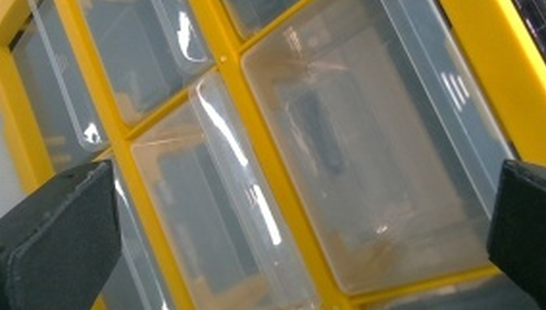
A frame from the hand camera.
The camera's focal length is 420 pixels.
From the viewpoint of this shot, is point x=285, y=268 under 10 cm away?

No.

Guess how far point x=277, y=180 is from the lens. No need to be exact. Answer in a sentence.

The scene depth at point x=277, y=180 is 18 cm.

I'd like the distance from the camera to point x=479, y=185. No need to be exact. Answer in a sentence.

Seen from the camera, point x=479, y=185 lies at a depth of 13 cm.

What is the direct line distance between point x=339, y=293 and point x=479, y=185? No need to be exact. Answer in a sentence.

The direct distance between point x=339, y=293 and point x=479, y=185 works out to 8 cm.

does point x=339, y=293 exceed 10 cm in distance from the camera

Yes.

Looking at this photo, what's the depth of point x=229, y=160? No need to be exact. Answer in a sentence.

The photo places point x=229, y=160 at a depth of 19 cm.

